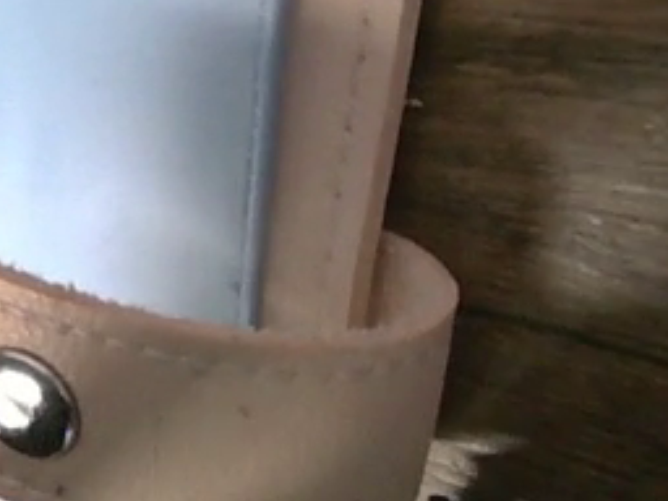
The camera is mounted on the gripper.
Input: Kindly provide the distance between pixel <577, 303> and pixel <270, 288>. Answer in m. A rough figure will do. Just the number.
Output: 0.03
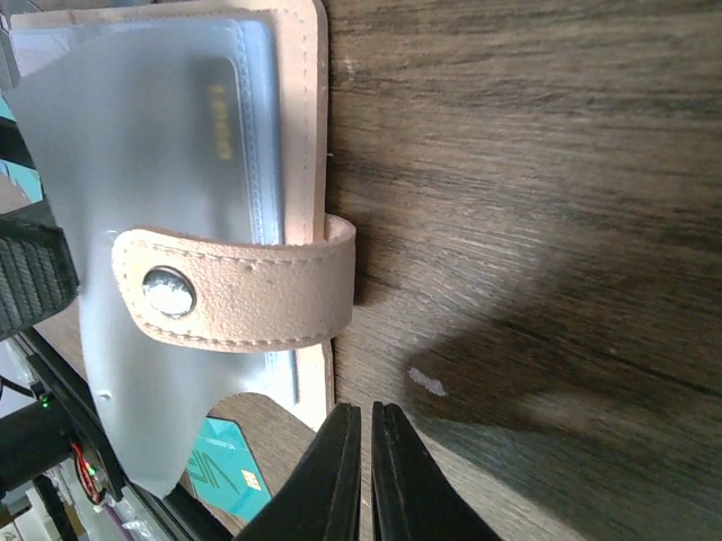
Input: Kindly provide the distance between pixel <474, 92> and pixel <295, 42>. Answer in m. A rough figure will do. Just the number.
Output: 0.04
